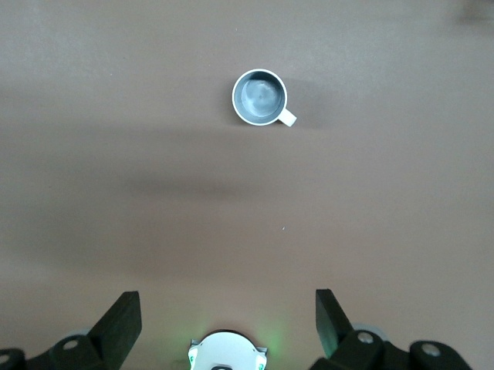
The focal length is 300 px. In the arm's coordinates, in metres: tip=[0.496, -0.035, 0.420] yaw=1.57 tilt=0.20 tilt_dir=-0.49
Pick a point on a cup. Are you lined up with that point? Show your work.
Cup: at (259, 92)
Going straight down, the gripper lands at: (262, 153)
Error right in the picture ≈ -0.005 m
Error up in the picture ≈ 0.111 m
Picture right, in the arm's axes = (cos(yaw), sin(yaw)) = (cos(1.57), sin(1.57)) = (0.001, 1.000)
Picture up, in the arm's axes = (-sin(yaw), cos(yaw)) = (-1.000, 0.001)
Move = error right × picture right + error up × picture up = -0.005 × (0.001, 1.000) + 0.111 × (-1.000, 0.001) = (-0.111, -0.005) m
Target = tip + move = (0.496, -0.035) + (-0.111, -0.005) = (0.385, -0.040) m
Distance to move = √((-0.111)² + (-0.005)²) = 0.111 m
Lined up (within 0.02 m)? 0.111 ≥ 0.02, so no
